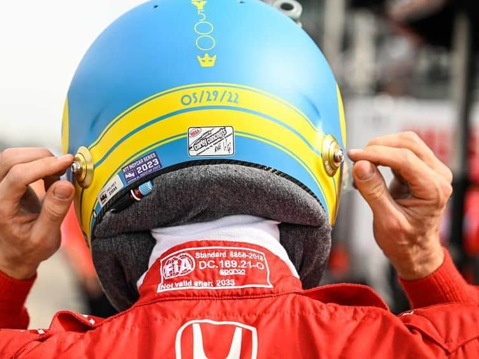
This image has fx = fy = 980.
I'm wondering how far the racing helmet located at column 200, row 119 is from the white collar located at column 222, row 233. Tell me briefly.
Looks like 104 millimeters.

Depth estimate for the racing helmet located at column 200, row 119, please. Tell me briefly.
The depth is 879 millimeters.

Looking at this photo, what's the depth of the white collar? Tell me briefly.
Depth: 854 millimeters.

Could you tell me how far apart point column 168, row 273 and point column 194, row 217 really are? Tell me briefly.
Estimated: 57 millimeters.

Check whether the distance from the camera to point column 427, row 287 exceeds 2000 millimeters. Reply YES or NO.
NO

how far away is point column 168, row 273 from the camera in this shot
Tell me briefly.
Around 838 millimeters.

